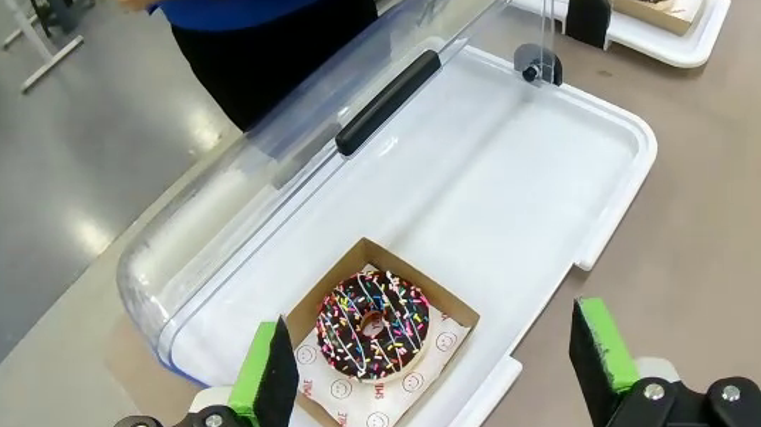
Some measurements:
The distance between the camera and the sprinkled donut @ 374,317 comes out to 0.40 metres.
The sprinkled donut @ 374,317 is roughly 0.09 metres across.
